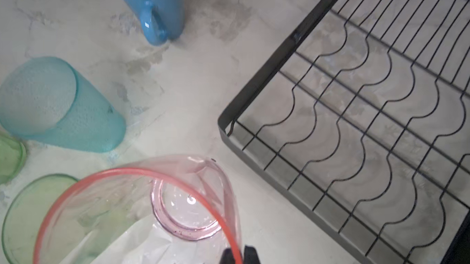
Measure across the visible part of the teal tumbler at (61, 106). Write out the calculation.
Real span ≈ 7.9 cm
Opposite edges: (54, 145), (70, 66)
Span in the image = √((70 − 54)² + (145 − 66)²) = 81 px
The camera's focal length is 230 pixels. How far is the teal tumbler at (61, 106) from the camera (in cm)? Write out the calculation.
Depth = focal length × real span ÷ span in the image = 230 × 7.9 ÷ 81 = 22.4 cm
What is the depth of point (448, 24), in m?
0.358
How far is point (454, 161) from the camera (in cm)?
29.4
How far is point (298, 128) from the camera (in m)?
0.320
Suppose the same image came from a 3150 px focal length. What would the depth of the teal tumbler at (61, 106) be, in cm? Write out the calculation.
Depth = focal length × real span ÷ span in the image = 3150 × 7.9 ÷ 81 = 307.2 cm
